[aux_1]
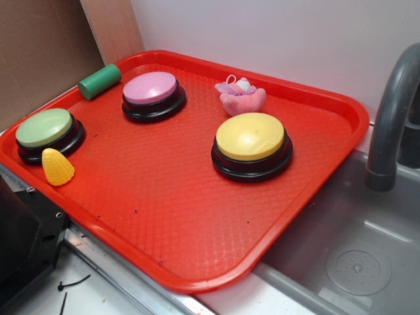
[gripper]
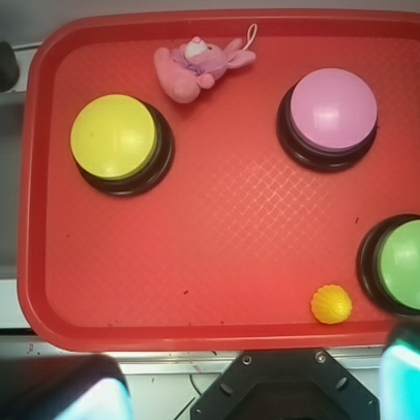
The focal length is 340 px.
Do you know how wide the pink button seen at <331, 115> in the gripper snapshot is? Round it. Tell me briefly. I'd say 7 centimetres.
